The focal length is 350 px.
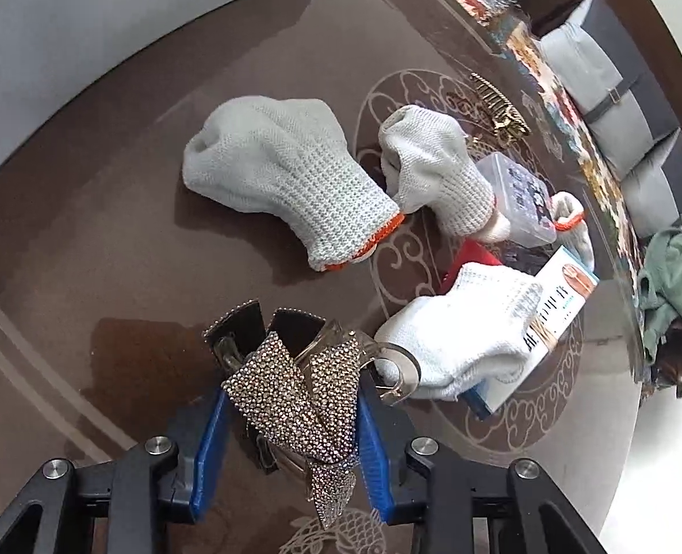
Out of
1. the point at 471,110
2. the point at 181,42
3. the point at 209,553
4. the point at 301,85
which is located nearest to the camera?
the point at 209,553

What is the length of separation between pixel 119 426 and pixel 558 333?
9.88 inches

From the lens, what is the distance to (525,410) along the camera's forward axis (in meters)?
0.27

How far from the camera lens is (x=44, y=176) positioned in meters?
0.12

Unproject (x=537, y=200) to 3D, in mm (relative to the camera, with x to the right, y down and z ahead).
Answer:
(175, -67, 273)

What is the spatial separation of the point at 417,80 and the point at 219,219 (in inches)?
8.74

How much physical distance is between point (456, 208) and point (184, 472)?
0.20 meters

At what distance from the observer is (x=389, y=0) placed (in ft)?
0.97

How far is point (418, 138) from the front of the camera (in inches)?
7.25

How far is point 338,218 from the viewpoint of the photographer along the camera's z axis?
0.490 ft

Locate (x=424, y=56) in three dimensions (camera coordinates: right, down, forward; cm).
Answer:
(8.9, -21.4, 29.2)

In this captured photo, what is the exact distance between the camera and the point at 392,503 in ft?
0.21

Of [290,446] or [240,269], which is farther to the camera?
[240,269]

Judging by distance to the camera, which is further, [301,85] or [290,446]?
[301,85]

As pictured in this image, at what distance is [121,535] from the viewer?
0.04 meters

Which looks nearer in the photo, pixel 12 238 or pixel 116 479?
pixel 116 479

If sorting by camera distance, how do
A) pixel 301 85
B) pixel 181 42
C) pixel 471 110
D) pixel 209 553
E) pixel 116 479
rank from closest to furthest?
pixel 116 479 → pixel 209 553 → pixel 181 42 → pixel 301 85 → pixel 471 110

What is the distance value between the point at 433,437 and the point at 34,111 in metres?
0.29

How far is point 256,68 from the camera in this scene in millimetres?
189

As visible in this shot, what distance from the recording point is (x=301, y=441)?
100mm

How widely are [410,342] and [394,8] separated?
0.34 m

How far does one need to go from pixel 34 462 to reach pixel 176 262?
115 mm

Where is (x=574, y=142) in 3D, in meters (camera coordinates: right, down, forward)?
(0.631, -0.350, 0.739)
